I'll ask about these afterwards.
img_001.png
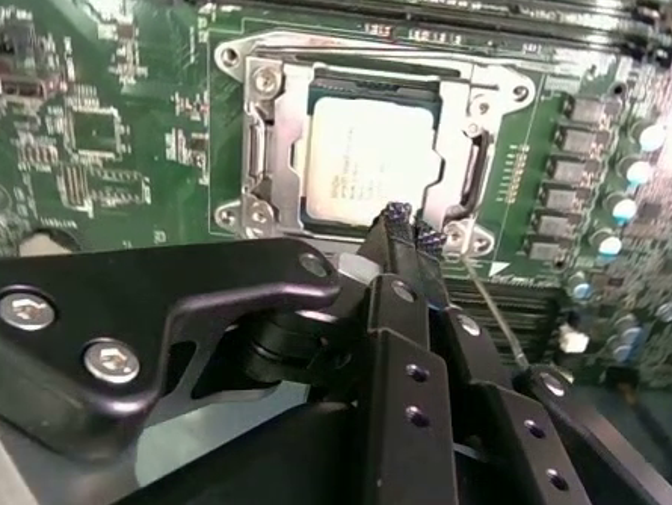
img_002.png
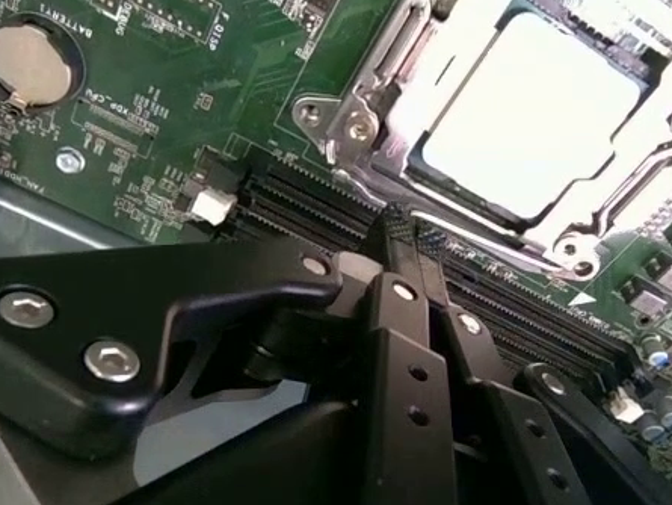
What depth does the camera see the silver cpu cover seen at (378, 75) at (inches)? 5.8 inches.
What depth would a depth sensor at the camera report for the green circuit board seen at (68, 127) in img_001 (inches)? 8.1 inches.
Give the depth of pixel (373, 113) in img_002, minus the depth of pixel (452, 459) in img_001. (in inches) 3.1 inches.
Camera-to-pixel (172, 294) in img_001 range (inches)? 3.4 inches.
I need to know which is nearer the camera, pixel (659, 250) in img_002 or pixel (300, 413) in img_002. Pixel (300, 413) in img_002.
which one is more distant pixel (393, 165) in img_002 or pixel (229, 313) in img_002 Pixel (393, 165) in img_002.
